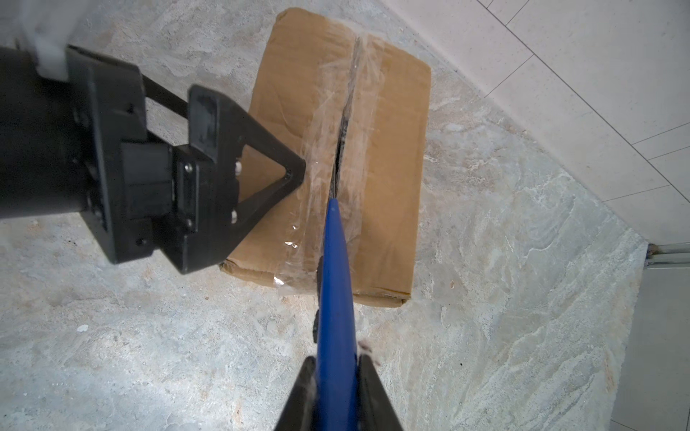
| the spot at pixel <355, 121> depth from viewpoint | 17.6 centimetres. |
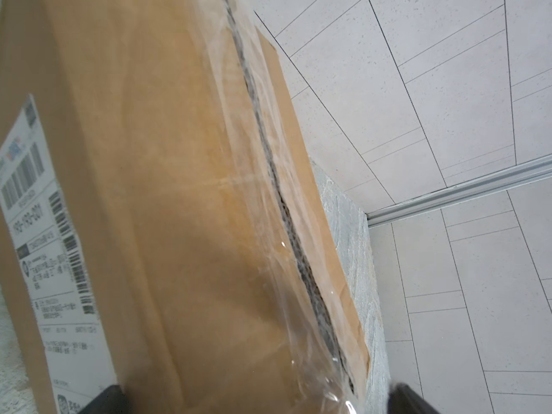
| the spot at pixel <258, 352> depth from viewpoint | 9.7 centimetres. |
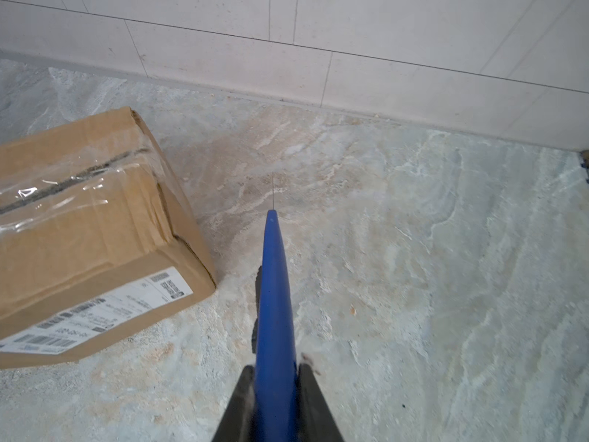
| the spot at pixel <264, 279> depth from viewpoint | 10.5 centimetres. |
